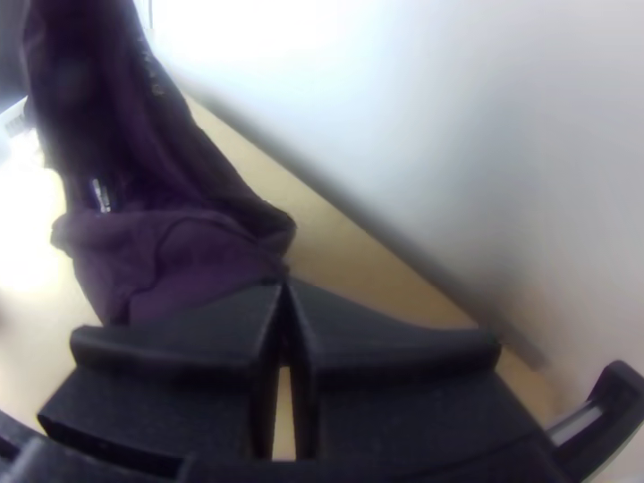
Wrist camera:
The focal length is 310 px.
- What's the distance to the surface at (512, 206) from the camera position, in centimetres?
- Roughly 43.2 cm from the viewpoint.
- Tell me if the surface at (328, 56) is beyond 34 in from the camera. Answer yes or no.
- no
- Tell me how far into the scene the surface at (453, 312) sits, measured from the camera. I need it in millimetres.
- Roughly 496 mm.
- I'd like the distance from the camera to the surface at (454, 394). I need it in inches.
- 1.6 in, roughly.
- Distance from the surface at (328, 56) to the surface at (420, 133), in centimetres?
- About 21.0 cm, straight-line.
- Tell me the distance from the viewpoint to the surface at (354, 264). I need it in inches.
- Estimated at 20.0 in.
